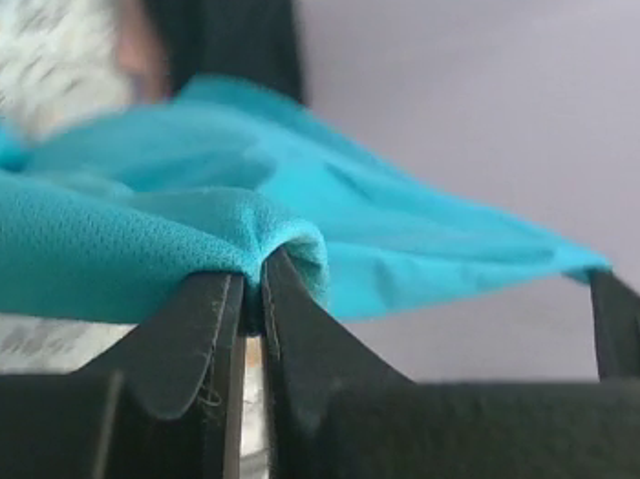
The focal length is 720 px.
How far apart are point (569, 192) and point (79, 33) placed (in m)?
0.572

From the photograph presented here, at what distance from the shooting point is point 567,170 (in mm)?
844

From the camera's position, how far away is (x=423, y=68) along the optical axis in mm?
929

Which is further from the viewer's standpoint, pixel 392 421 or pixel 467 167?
pixel 467 167

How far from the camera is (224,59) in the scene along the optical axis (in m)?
0.774

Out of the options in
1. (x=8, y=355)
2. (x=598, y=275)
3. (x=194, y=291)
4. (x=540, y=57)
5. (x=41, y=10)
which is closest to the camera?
(x=194, y=291)

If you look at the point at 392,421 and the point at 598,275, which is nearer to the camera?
the point at 392,421

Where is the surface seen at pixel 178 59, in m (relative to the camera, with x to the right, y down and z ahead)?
(-0.153, -0.195, 0.752)

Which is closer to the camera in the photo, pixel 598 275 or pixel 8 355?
pixel 598 275

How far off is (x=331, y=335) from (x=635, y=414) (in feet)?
0.202

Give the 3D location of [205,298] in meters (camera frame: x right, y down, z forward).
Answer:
(-0.017, 0.009, 0.106)

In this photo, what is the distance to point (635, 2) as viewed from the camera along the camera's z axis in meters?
0.820

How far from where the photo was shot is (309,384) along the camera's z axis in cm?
7.6

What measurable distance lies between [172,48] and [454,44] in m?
0.369

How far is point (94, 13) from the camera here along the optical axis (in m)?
0.739

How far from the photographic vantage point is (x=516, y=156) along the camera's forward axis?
0.870 metres

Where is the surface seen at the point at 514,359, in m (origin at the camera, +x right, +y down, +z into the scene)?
(0.221, 0.135, 0.859)

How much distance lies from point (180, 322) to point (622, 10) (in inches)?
33.83

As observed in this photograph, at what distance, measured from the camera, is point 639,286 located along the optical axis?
0.805m

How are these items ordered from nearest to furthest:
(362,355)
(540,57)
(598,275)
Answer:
(362,355) < (598,275) < (540,57)

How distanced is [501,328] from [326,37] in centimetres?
45.1

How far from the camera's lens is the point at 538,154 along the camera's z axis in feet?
2.820

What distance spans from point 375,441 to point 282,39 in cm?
92.2
